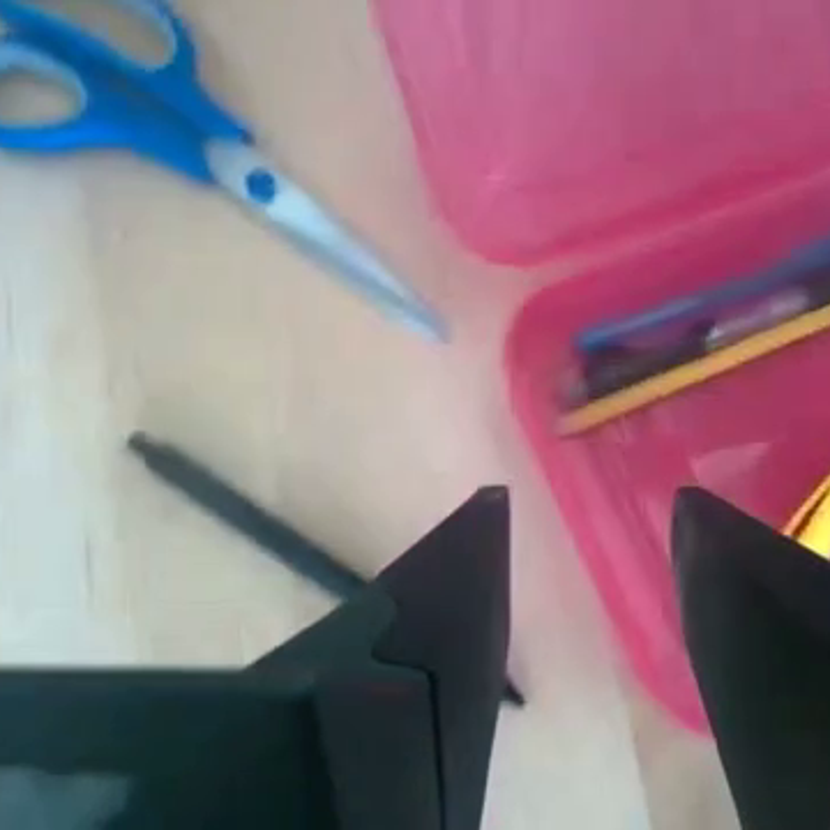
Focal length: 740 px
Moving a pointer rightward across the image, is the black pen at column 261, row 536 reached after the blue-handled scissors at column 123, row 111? yes
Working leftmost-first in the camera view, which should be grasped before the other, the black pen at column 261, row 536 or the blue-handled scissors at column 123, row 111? the blue-handled scissors
